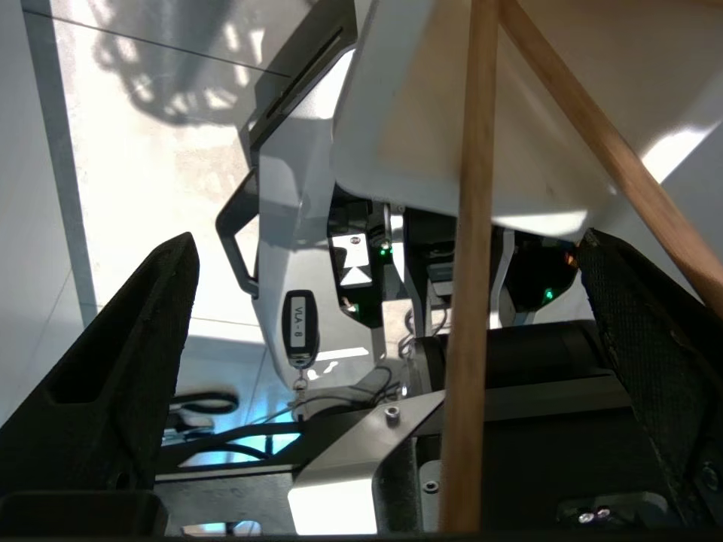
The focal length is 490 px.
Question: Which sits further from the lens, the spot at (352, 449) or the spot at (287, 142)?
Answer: spot at (287, 142)

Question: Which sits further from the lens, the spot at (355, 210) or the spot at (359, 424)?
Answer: spot at (355, 210)

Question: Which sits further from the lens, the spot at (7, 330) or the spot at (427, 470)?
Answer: spot at (7, 330)

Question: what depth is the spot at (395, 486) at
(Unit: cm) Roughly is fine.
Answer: 30

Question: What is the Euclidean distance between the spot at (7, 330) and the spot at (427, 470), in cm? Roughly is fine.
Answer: 57

